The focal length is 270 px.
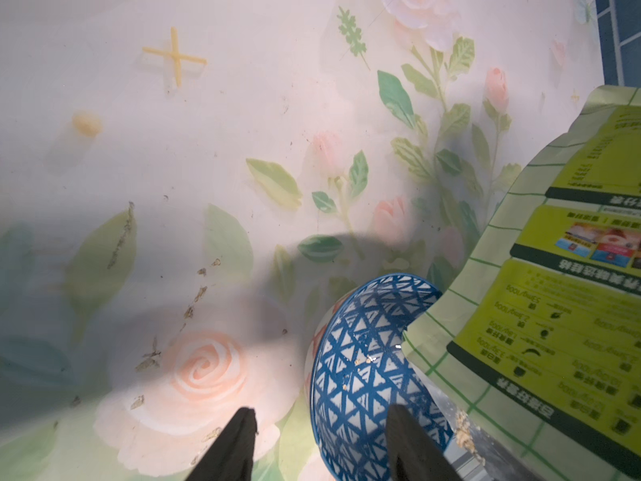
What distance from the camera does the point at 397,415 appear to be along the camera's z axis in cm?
8.3

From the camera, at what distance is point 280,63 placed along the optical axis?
0.658 feet

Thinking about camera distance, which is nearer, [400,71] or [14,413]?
[14,413]

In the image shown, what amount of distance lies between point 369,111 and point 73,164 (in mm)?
204

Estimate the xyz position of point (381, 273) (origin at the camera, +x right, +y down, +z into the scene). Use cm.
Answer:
(5.2, 2.8, 22.5)

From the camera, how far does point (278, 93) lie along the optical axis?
198 mm

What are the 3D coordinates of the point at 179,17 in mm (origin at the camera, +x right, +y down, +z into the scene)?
(-86, -127, 173)

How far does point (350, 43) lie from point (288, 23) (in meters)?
0.054

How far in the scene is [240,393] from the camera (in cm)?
16.8

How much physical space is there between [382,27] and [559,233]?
213 mm

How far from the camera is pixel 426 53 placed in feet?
0.888

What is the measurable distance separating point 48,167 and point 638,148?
1.016ft

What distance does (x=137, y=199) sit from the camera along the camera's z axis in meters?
0.154

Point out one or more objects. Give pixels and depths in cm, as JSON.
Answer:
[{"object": "oats", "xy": [466, 430], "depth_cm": 13.3}]

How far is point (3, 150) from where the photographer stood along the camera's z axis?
0.132 meters

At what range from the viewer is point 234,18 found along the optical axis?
7.41 inches

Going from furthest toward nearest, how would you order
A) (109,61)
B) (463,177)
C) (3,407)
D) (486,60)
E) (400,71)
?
(486,60) → (463,177) → (400,71) → (109,61) → (3,407)

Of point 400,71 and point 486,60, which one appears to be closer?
point 400,71
